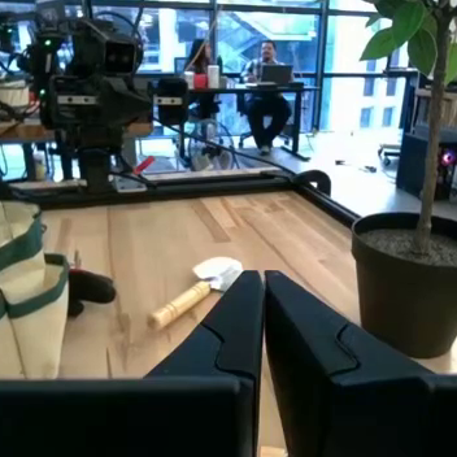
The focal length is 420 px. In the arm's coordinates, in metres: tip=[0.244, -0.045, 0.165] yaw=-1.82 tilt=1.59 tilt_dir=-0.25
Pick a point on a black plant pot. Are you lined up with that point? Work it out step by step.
Black plant pot: pixel (417, 296)
Going straight down, the gripper lands: below the image
Offset right in the image ≈ 0.137 m
Offset up in the image ≈ 0.200 m
Image right, in the arm's axes = (cos(yaw), sin(yaw)) = (cos(-1.82), sin(-1.82)) = (-0.247, -0.969)
Image up, in the arm's axes = (-sin(yaw), cos(yaw)) = (0.969, -0.247)
Move = offset right · image right + offset up · image up = 0.137 · (-0.247, -0.969) + 0.200 · (0.969, -0.247) = (0.160, -0.182) m
Target = tip + move = (0.244, -0.045) + (0.160, -0.182) = (0.404, -0.227) m
Distance to move = √(0.160² + (-0.182)²) = 0.242 m
Lined up (within 0.02 m)? 0.242 ≥ 0.02, so no
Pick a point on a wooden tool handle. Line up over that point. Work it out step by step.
Wooden tool handle: pixel (197, 292)
Going straight down, the gripper lands: below the image
Offset right in the image ≈ -0.047 m
Offset up in the image ≈ 0.289 m
Image right, in the arm's axes = (cos(yaw), sin(yaw)) = (cos(-1.82), sin(-1.82)) = (-0.247, -0.969)
Image up, in the arm's axes = (-sin(yaw), cos(yaw)) = (0.969, -0.247)
Move = offset right · image right + offset up · image up = -0.047 · (-0.247, -0.969) + 0.289 · (0.969, -0.247) = (0.292, -0.026) m
Target = tip + move = (0.244, -0.045) + (0.292, -0.026) = (0.536, -0.071) m
Distance to move = √(0.292² + (-0.026)²) = 0.293 m
Already lined up (within 0.02 m)? 0.293 ≥ 0.02, so no
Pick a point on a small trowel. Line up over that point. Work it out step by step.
Small trowel: pixel (218, 270)
Going straight down, the gripper lands: below the image
Offset right in the image ≈ -0.026 m
Offset up in the image ≈ 0.334 m
Image right, in the arm's axes = (cos(yaw), sin(yaw)) = (cos(-1.82), sin(-1.82)) = (-0.247, -0.969)
Image up, in the arm's axes = (-sin(yaw), cos(yaw)) = (0.969, -0.247)
Move = offset right · image right + offset up · image up = -0.026 · (-0.247, -0.969) + 0.334 · (0.969, -0.247) = (0.330, -0.057) m
Target = tip + move = (0.244, -0.045) + (0.330, -0.057) = (0.574, -0.102) m
Distance to move = √(0.330² + (-0.057)²) = 0.335 m
Already lined up (within 0.02 m)? 0.335 ≥ 0.02, so no
